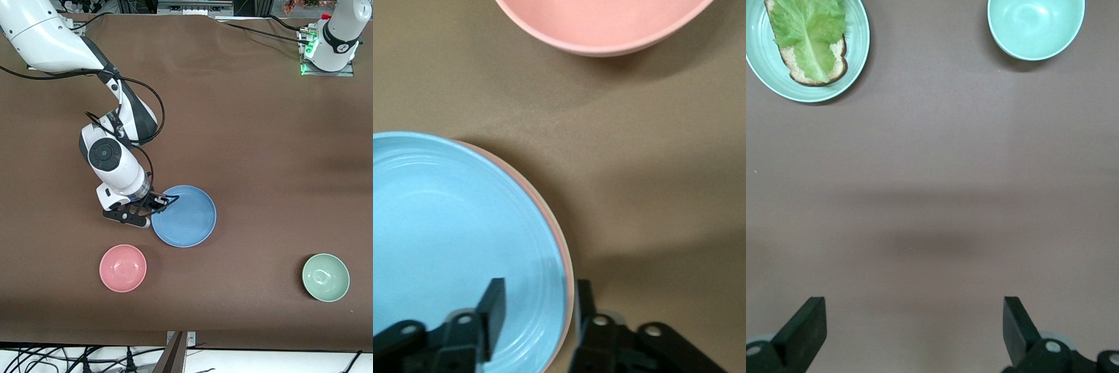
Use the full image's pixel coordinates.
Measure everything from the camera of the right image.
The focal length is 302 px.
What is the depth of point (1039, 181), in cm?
51.3
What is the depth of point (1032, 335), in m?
0.115
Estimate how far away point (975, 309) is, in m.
0.564
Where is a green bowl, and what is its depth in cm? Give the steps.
Location: (1037, 26)
Edge pixels: (990, 30), (1078, 30)
Size in pixels = 1078 − 990 = 88 px
Physical size ≈ 12.3 cm
Distance from the camera = focal length × physical size ÷ size in pixels = 302 × 12.3 ÷ 88 = 42.2 cm
